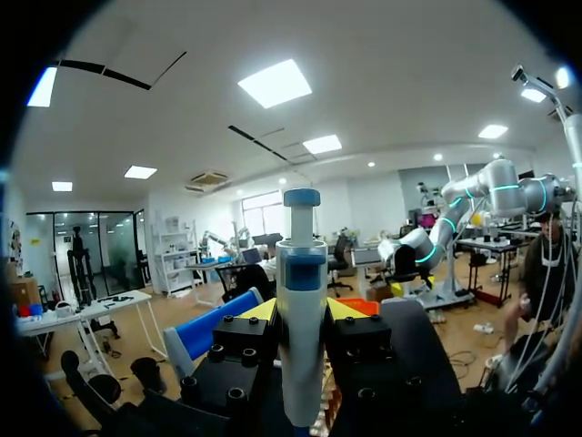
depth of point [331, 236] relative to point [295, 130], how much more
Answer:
2.43 metres.
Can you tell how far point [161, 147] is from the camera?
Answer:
2.18 metres.
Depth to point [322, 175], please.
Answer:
5.09 metres.
